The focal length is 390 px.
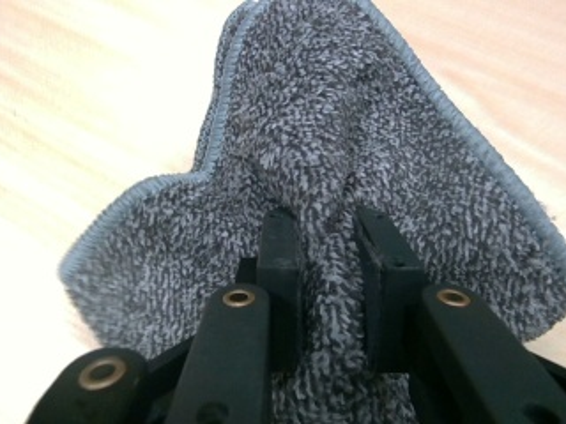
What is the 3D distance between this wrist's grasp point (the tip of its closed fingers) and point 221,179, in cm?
3.4

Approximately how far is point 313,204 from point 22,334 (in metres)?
0.11

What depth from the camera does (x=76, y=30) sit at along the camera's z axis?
0.19 m

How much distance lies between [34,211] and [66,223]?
1.4cm

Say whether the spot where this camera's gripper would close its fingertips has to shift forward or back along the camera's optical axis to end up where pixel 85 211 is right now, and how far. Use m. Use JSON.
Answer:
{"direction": "forward", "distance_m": 0.039}

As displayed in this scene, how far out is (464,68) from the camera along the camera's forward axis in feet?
0.61

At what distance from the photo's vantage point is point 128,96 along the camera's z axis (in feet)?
0.57

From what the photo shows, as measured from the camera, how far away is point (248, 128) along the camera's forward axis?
0.12 m

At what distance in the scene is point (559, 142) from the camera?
0.17m

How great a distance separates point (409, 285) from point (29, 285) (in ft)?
0.44

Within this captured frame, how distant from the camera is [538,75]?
0.611ft

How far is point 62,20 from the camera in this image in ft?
0.63

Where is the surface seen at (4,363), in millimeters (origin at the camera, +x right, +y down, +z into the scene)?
(-93, 50, 128)

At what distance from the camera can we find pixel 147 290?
4.03 inches

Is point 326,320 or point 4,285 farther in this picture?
point 4,285

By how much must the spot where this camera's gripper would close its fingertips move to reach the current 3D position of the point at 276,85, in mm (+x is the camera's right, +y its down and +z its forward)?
(-13, -46, 8)

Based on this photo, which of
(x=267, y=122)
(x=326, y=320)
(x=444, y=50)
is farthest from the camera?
(x=444, y=50)

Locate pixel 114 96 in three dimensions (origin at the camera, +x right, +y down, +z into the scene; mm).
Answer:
(-76, -52, 174)

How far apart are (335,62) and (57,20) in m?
0.15

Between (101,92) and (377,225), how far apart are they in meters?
0.15

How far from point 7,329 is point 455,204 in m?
0.15

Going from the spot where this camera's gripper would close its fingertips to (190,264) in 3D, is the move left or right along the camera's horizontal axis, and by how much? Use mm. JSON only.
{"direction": "left", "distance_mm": 36}

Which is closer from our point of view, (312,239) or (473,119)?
(312,239)

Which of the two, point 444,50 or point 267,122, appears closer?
point 267,122

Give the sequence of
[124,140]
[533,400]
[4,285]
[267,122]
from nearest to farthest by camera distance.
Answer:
[533,400]
[267,122]
[4,285]
[124,140]

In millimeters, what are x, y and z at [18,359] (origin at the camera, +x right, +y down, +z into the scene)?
(-88, 49, 129)

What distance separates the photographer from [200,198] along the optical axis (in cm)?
11.4
